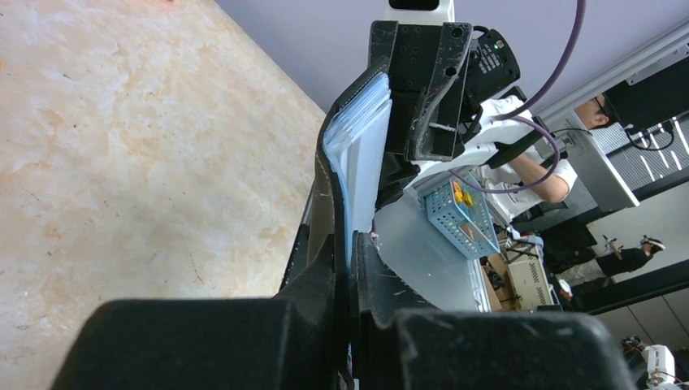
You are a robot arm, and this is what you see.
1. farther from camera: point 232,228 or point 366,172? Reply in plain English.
Point 232,228 is deeper.
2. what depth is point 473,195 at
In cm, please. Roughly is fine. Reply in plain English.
It's 110 cm away.
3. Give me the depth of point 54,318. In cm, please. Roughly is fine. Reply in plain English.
The depth is 24 cm.
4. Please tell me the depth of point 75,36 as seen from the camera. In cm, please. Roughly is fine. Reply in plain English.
Depth: 37 cm.
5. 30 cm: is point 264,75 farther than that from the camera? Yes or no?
yes
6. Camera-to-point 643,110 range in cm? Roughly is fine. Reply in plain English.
The depth is 78 cm.
